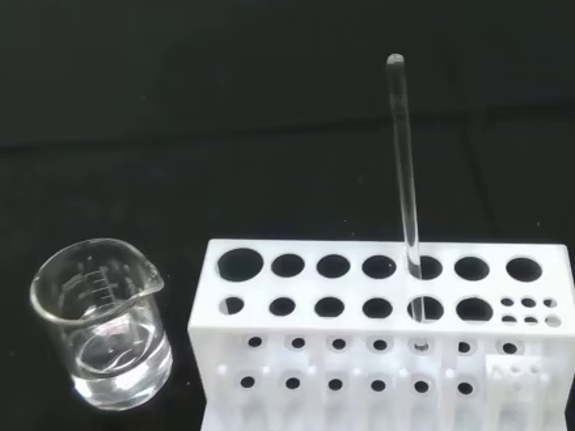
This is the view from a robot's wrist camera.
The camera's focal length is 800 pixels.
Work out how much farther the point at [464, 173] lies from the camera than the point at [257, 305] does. The offset in depth of the point at [464, 173] relative to the point at [257, 305] is 19 cm.
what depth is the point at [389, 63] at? In camera coordinates, the point at [389, 63] has a depth of 37 cm.
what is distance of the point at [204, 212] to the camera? The photo places the point at [204, 212] at a depth of 66 cm.
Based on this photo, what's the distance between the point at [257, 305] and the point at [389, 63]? The distance of the point at [257, 305] from the point at [389, 63] is about 18 cm.
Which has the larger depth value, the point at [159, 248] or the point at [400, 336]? Depth comparison of the point at [159, 248] and the point at [400, 336]: the farther is the point at [159, 248].
